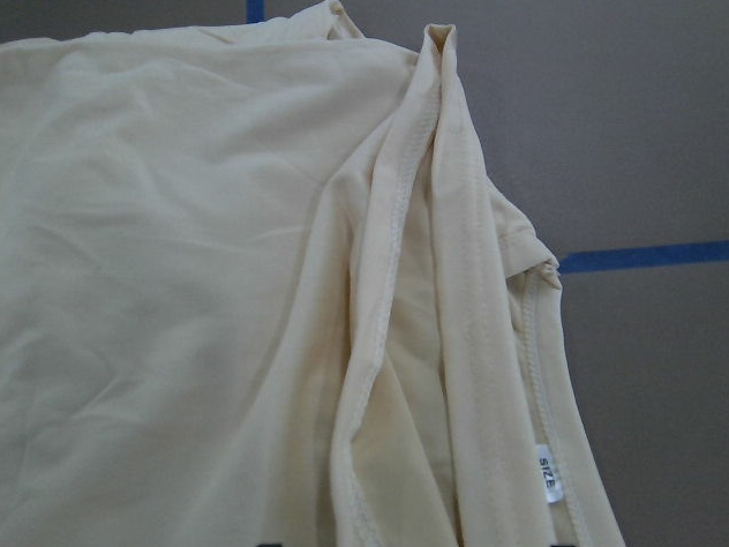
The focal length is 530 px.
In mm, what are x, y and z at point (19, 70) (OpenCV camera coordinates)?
(-170, -100, 262)

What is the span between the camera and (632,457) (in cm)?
20.4

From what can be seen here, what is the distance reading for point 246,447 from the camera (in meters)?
0.196

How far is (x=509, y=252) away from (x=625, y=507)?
10.6 centimetres

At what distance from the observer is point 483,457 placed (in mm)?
198

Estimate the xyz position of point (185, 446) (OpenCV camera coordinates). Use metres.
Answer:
(-0.065, 0.063, 0.194)

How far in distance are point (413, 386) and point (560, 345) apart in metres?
0.061

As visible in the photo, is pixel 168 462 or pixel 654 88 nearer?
pixel 168 462

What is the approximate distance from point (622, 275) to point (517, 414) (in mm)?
86

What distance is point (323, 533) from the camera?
7.42 inches

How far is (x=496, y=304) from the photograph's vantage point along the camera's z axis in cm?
21.2

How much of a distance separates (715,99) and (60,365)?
0.338 meters

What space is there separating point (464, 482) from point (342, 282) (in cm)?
9.1

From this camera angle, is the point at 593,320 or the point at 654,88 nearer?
the point at 593,320

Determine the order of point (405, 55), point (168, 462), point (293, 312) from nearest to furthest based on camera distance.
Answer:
point (168, 462), point (293, 312), point (405, 55)

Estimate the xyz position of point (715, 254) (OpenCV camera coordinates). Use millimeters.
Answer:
(160, -9, 241)

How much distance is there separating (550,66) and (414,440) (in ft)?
0.704

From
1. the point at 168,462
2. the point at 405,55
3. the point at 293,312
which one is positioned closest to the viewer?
the point at 168,462

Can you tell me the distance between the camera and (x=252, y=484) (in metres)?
0.189

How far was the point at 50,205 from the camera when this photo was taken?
0.232 m

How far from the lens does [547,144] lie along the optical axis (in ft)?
0.879

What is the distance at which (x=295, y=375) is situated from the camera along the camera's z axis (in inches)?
8.14

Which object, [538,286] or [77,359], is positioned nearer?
[77,359]
